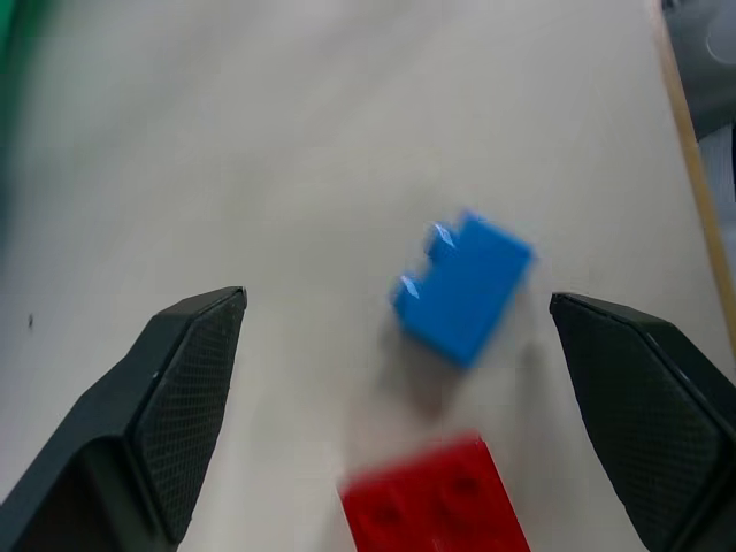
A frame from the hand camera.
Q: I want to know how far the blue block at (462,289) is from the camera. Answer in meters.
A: 0.109 m
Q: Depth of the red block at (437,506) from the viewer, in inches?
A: 3.5 in
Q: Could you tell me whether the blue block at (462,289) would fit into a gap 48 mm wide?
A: yes
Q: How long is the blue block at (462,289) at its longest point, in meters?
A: 0.034 m
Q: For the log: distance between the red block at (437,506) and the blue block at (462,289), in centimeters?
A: 4.8 cm
